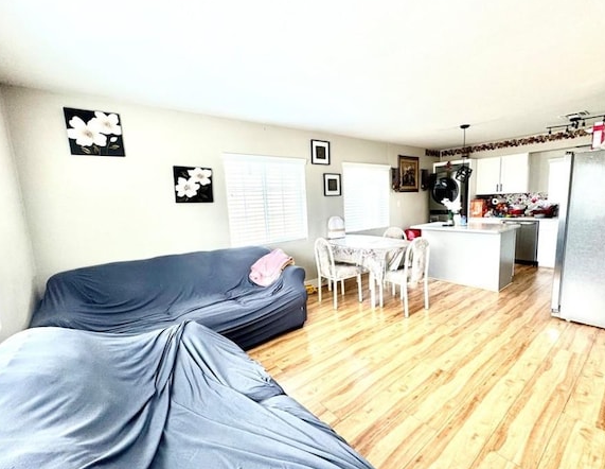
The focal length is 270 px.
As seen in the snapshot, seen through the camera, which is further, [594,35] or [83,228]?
[83,228]

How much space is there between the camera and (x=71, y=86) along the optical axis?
2444 millimetres

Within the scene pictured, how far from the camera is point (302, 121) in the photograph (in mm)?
3669

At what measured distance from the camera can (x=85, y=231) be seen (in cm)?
268

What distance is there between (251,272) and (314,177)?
1.89 meters

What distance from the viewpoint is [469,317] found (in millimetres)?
2948

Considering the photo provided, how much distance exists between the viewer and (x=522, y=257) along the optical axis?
499cm

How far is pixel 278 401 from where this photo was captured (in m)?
1.27

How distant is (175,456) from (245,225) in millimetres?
2831

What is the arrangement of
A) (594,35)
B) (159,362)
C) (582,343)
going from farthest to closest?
(582,343)
(594,35)
(159,362)

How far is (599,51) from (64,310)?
15.0 ft

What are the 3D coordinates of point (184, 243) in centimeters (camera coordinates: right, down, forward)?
(-137, 11, 322)

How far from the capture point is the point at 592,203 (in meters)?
2.51

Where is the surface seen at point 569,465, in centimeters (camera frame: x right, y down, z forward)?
(137, 118, 130)

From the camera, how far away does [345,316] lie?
320 centimetres

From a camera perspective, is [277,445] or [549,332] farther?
[549,332]

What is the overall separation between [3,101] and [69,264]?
144 centimetres

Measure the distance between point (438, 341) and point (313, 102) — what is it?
9.02 ft

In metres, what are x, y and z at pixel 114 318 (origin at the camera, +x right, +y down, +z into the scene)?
(-1.61, 0.73, 2.38)

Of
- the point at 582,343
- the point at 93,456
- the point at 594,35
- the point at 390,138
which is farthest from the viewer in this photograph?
the point at 390,138

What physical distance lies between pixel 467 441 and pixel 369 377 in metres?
0.74

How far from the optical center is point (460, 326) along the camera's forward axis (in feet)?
9.10

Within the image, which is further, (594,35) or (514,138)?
(514,138)
